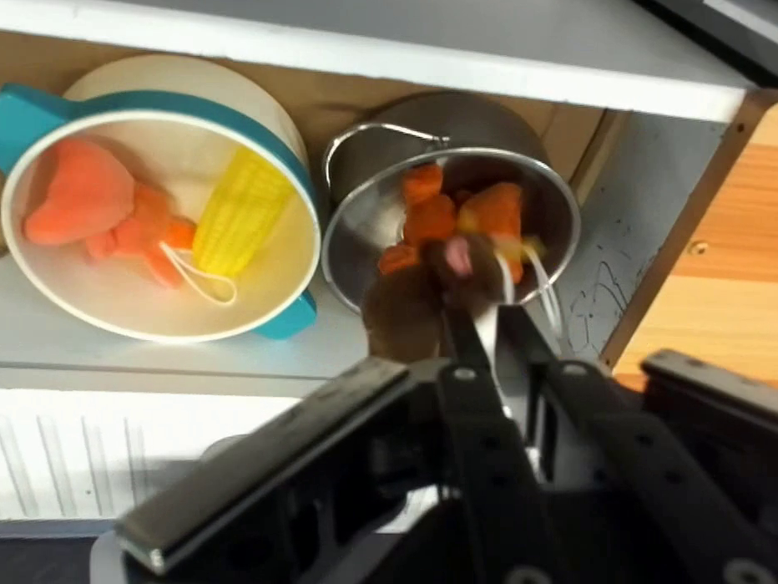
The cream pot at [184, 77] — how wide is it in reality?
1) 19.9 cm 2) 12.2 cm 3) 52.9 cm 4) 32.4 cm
2

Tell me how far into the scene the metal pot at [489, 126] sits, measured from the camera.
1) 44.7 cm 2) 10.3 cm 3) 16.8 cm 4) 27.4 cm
4

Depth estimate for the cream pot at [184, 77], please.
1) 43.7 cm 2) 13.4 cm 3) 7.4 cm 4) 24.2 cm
4

